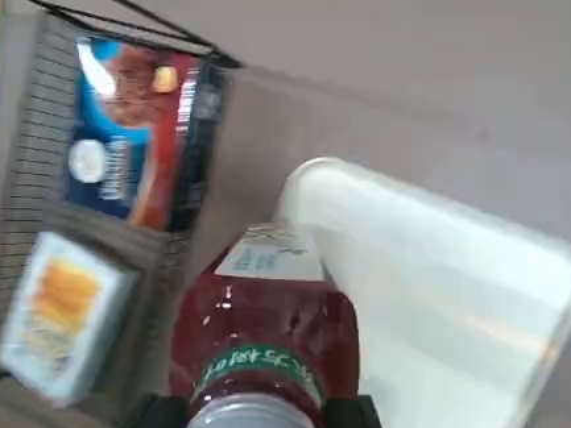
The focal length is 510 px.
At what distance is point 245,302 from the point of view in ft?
0.556

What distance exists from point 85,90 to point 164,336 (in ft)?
0.828

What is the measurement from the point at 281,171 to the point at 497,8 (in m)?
0.227

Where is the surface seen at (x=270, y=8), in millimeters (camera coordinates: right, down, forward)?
(-13, -189, 488)

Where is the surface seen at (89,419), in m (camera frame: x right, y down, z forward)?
(-0.220, 0.230, 0.552)

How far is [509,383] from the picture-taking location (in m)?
0.424

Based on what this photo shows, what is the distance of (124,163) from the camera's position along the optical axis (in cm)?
46.6

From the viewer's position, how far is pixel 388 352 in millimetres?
455

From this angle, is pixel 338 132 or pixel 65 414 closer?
pixel 338 132

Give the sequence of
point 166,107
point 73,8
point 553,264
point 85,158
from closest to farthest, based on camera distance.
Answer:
point 553,264 < point 166,107 < point 85,158 < point 73,8

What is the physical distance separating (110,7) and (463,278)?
1.431ft

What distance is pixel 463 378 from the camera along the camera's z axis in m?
0.435

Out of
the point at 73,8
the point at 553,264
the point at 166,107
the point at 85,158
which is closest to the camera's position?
the point at 553,264

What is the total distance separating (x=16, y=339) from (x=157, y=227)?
20.9 cm

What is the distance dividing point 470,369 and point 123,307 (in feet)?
1.121

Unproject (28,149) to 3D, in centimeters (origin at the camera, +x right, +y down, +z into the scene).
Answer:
(-28.3, -7.0, 56.9)

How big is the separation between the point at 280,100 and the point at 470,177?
18.5 cm

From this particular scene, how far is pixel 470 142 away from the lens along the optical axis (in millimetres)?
437

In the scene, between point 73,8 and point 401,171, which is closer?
point 401,171

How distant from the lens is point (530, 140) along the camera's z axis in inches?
16.65

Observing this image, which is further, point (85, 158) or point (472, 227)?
point (85, 158)

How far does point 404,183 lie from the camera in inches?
17.78

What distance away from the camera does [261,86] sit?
1.612ft
